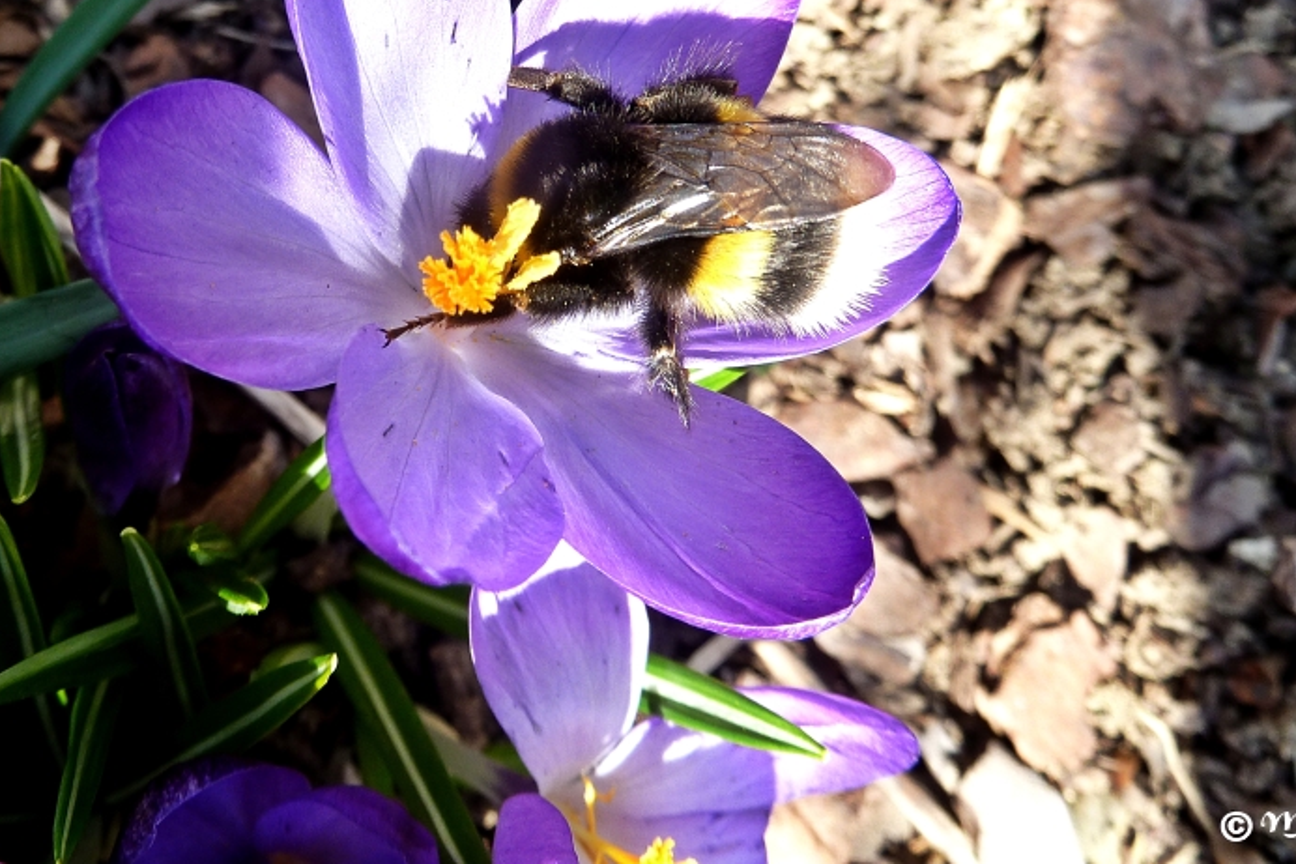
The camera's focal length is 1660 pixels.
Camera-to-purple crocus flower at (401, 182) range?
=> 9.1 centimetres
